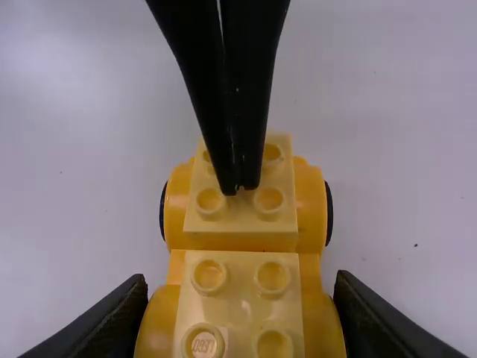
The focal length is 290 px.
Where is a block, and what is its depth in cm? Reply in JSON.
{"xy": [239, 309], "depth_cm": 7.0}
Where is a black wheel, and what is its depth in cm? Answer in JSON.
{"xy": [326, 186], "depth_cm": 10.3}
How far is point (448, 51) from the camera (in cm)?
18.3
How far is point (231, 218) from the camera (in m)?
0.080
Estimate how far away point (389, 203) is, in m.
0.128
